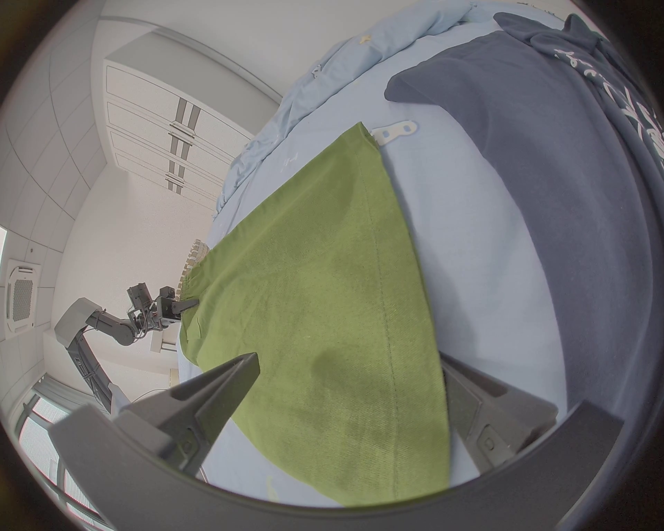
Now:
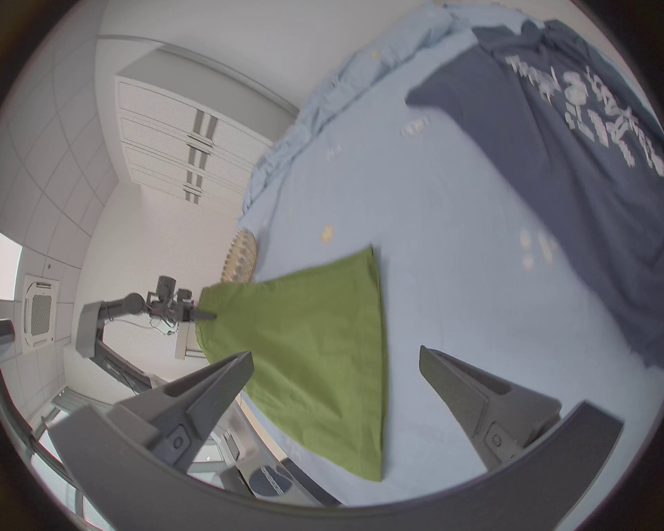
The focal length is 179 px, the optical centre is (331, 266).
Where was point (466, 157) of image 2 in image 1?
[482, 222]
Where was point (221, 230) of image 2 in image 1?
[203, 222]
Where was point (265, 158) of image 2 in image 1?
[240, 156]
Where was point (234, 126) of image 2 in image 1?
[217, 117]
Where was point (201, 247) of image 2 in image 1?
[182, 239]
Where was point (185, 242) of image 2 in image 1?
[166, 233]
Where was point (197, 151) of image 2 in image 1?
[179, 141]
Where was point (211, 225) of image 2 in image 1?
[192, 217]
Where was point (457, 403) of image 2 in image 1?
on the gripper
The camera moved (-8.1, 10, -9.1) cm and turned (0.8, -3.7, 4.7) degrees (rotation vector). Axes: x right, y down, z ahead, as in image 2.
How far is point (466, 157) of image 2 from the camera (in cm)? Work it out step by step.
In image 1: (482, 222)
Lens distortion: too large to triangulate
Depth by eye ~ 15.7 cm
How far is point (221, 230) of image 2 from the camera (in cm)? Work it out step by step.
In image 1: (203, 222)
Lens distortion: too large to triangulate
Depth by eye ~ 244.7 cm
